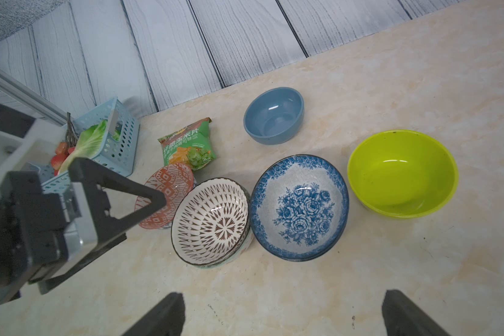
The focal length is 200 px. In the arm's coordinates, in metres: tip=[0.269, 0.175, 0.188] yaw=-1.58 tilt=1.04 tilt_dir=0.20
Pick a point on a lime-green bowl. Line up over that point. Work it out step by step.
Lime-green bowl: pixel (401, 171)
Where the gripper would land: (331, 302)
Gap right in the image: about 0.111 m
Gap up in the image: about 0.142 m
Image right, in the arm's axes = (cos(yaw), sin(yaw)) = (cos(-1.58), sin(-1.58)) = (-0.009, -1.000)
Image up, in the arm's axes = (-sin(yaw), cos(yaw)) = (1.000, -0.009)
Move = gap right * image right + gap up * image up = 0.111 * (-0.009, -1.000) + 0.142 * (1.000, -0.009) = (0.141, -0.112) m
Target = tip + move = (0.269, 0.175) + (0.141, -0.112) = (0.410, 0.063) m
Length of the move = sqrt(0.141^2 + (-0.112)^2) = 0.180 m
Lined up before the move (within 0.02 m)? 0.180 >= 0.02, so no
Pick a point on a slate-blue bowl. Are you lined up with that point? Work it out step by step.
Slate-blue bowl: pixel (274, 114)
Where the gripper would land: (331, 302)
Gap right in the image: about -0.075 m
Gap up in the image: about 0.300 m
Image right, in the arm's axes = (cos(yaw), sin(yaw)) = (cos(-1.58), sin(-1.58)) = (-0.009, -1.000)
Image up, in the arm's axes = (-sin(yaw), cos(yaw)) = (1.000, -0.009)
Move = gap right * image right + gap up * image up = -0.075 * (-0.009, -1.000) + 0.300 * (1.000, -0.009) = (0.301, 0.072) m
Target = tip + move = (0.269, 0.175) + (0.301, 0.072) = (0.570, 0.247) m
Length of the move = sqrt(0.301^2 + 0.072^2) = 0.309 m
Lined up (within 0.02 m)? 0.309 >= 0.02, so no
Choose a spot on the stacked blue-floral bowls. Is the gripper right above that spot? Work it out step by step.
Stacked blue-floral bowls: pixel (299, 208)
Where the gripper would land: (331, 302)
Gap right in the image: about -0.026 m
Gap up in the image: about 0.101 m
Image right, in the arm's axes = (cos(yaw), sin(yaw)) = (cos(-1.58), sin(-1.58)) = (-0.009, -1.000)
Image up, in the arm's axes = (-sin(yaw), cos(yaw)) = (1.000, -0.009)
Move = gap right * image right + gap up * image up = -0.026 * (-0.009, -1.000) + 0.101 * (1.000, -0.009) = (0.101, 0.025) m
Target = tip + move = (0.269, 0.175) + (0.101, 0.025) = (0.370, 0.200) m
Length of the move = sqrt(0.101^2 + 0.025^2) = 0.104 m
Lined up (within 0.02 m)? 0.104 >= 0.02, so no
